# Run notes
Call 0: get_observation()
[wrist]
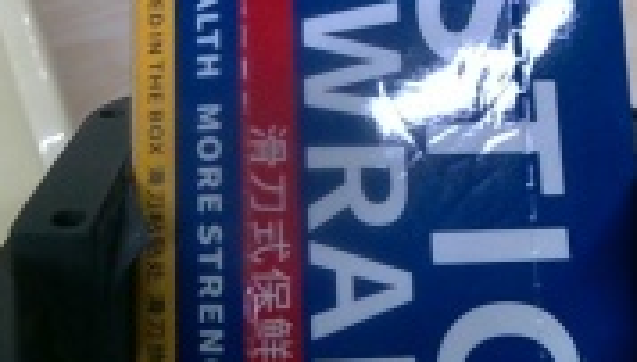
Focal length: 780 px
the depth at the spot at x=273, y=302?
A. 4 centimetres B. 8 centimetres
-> B. 8 centimetres
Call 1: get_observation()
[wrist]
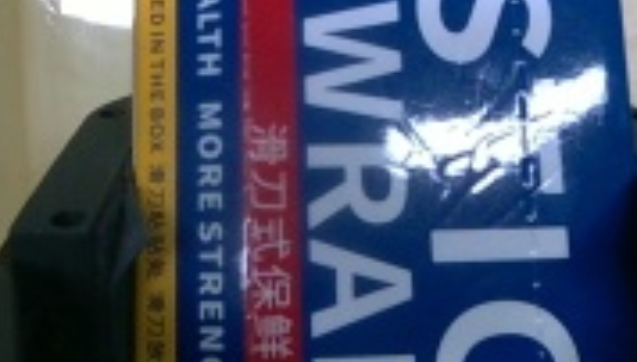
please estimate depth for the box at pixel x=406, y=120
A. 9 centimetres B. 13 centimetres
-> A. 9 centimetres
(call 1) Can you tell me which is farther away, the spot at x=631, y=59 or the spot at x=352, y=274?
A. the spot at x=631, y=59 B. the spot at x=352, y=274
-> A. the spot at x=631, y=59
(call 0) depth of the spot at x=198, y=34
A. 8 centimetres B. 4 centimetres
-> A. 8 centimetres
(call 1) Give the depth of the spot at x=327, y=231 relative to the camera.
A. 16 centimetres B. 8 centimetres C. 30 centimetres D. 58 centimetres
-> B. 8 centimetres
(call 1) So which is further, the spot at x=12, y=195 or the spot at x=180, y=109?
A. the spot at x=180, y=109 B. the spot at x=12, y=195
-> B. the spot at x=12, y=195
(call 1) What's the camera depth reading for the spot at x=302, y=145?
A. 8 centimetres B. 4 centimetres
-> A. 8 centimetres
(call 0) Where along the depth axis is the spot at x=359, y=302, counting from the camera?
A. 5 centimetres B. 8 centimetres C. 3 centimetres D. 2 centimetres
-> B. 8 centimetres
